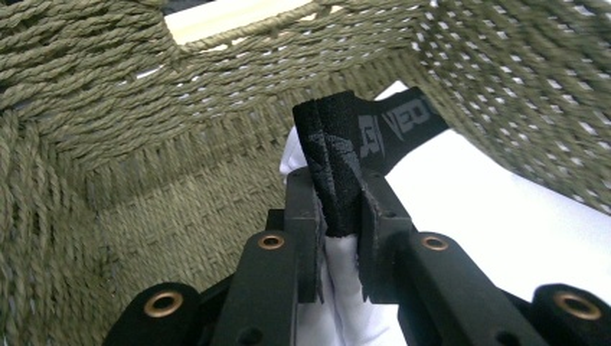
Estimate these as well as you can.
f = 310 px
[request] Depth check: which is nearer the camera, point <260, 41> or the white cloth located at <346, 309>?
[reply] The white cloth located at <346, 309>.
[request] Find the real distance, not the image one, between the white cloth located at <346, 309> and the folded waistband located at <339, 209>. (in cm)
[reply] Approx. 2.7 cm.
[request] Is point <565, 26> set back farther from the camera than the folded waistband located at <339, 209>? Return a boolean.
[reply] True
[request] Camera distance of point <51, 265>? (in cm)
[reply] Approx. 13.6 cm.
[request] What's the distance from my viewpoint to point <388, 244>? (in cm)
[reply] Approx. 7.5 cm.
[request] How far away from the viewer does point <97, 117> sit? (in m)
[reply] Approx. 0.173 m.
